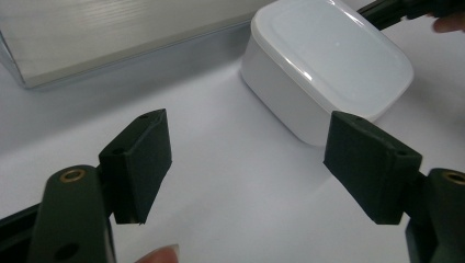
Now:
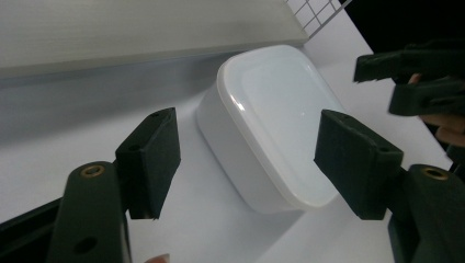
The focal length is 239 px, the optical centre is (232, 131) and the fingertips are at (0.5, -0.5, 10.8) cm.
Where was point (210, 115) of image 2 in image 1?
[253, 66]
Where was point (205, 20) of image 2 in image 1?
out of view
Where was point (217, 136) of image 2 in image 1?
[263, 84]
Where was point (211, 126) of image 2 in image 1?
[255, 77]
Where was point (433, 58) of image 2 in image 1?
out of view
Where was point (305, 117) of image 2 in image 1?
[341, 47]
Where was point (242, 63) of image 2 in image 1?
[271, 10]
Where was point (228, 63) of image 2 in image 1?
[258, 13]
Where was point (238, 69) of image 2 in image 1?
[268, 16]
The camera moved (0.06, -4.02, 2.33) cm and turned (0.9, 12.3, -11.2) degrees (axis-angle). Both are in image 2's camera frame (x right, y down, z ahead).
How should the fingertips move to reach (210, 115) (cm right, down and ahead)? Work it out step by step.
In image 1: (253, 66)
Lens distortion: small
With the camera's turn undone = (253, 66) rotated by (-0.9, -12.3, 11.2) degrees = (214, 70)
Parallax in y = 70 - 115 = -45 px
Pixels from centre = 70 - 131 = -61 px
Depth = (focal length × move down - pixels from centre × move ahead) / parallax = (239 × (-4.02) - (-61) × 2.33) / (-45) = (-960.78 - (-142.13)) / (-45) = -818.65 / (-45) = 18.2 cm
Right of the camera = (x - centre x) × depth / focal length = (210 - 232) × 18.2 / 239 = -1.7 cm
Down from the camera = (y - centre y) × depth / focal length = (115 - 131) × 18.2 / 239 = -1.2 cm
From the fingertips = (right, down, depth) - fingertips = (-1.7, -1.2, 18.2) - (0.5, -0.5, 10.8) = (-2.2, -0.7, 7.4) cm
Would closing now pinch that exact spot? no
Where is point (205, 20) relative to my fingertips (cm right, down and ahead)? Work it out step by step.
In image 1: out of view, so can't triangulate
Depth by eye ≈ 25.0 cm
Right of the camera ≈ -2.8 cm
Down from the camera ≈ -11.8 cm
From the fingertips = (right, down, depth) - fingertips = (-2.8, -11.8, 25.0) - (0.5, -0.5, 10.8) = (-3.3, -11.3, 14.2) cm
Would closing now pinch that exact spot? no
